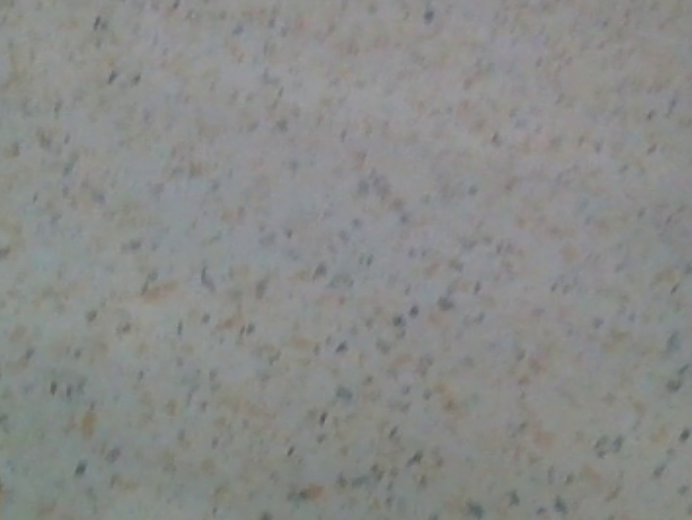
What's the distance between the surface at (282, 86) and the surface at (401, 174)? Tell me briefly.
Going straight from the surface at (282, 86) to the surface at (401, 174) covers 0.046 m.
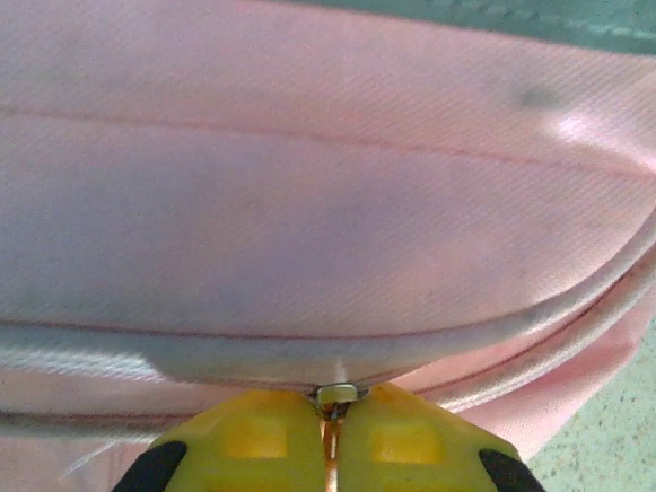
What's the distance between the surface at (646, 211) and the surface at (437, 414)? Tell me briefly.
Going straight from the surface at (646, 211) to the surface at (437, 414) covers 0.051 m.
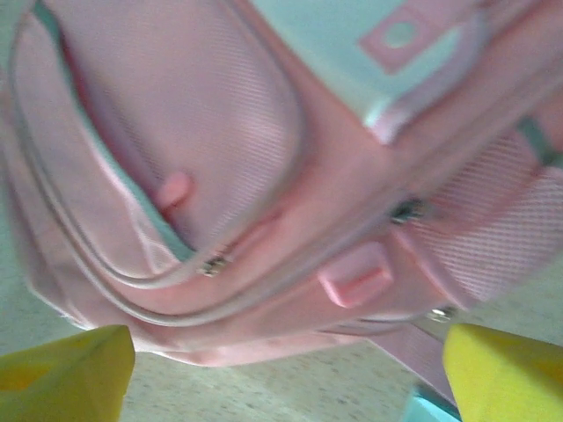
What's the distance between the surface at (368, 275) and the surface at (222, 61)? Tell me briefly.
Going straight from the surface at (368, 275) to the surface at (222, 61) covers 0.127 m.
